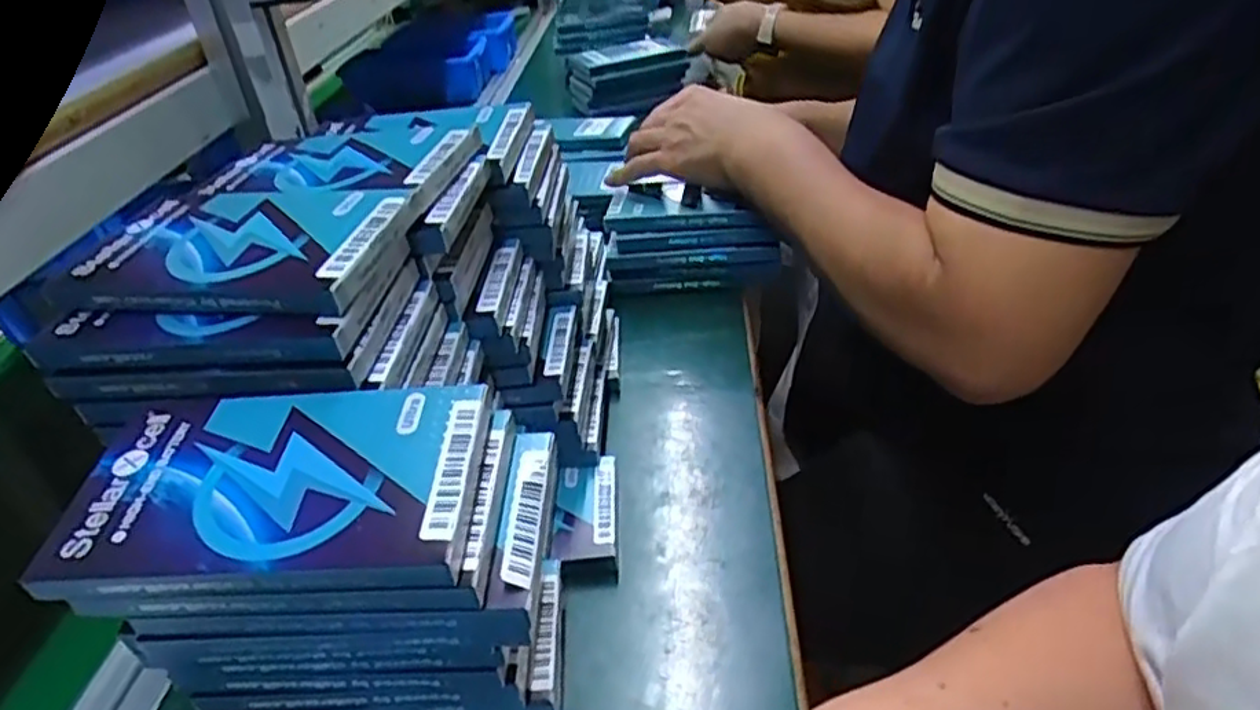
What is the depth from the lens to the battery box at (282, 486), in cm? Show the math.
Edges: (45, 541), (472, 503)
Physical size across the line of sight ≈ 14.4 cm
Apparent size = √((472 - 45)² + (541 - 503)²) = 429 px
Focal length ≈ 790 px
Depth = focal length × physical size / apparent size = 790 × 14.4 / 429 = 26.5 cm
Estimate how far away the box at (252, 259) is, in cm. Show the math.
Edges: (47, 294), (407, 199)
Physical size across the line of sight ≈ 15.8 cm
Apparent size = √((407 - 47)² + (294 - 199)²) = 372 px
Depth = focal length × physical size / apparent size = 790 × 15.8 / 372 = 33.6 cm
